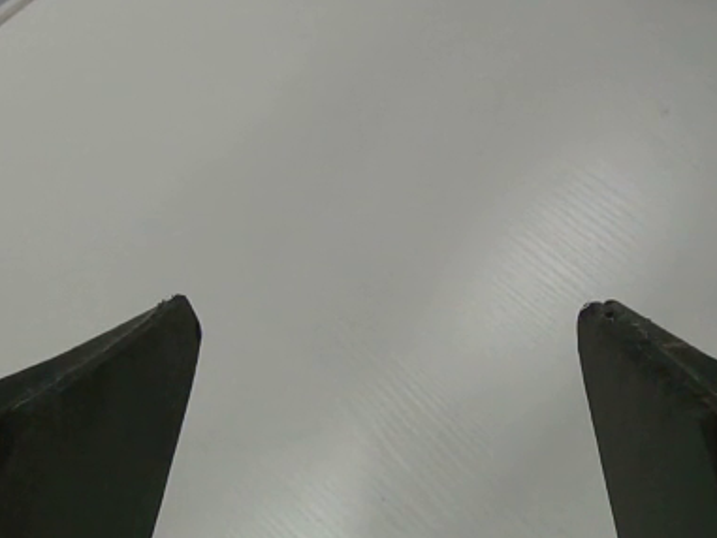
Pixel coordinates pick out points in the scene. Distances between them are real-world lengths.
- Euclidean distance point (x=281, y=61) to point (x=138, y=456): 405 millimeters.
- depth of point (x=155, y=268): 459 millimeters.
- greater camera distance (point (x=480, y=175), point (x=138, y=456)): Point (x=480, y=175).
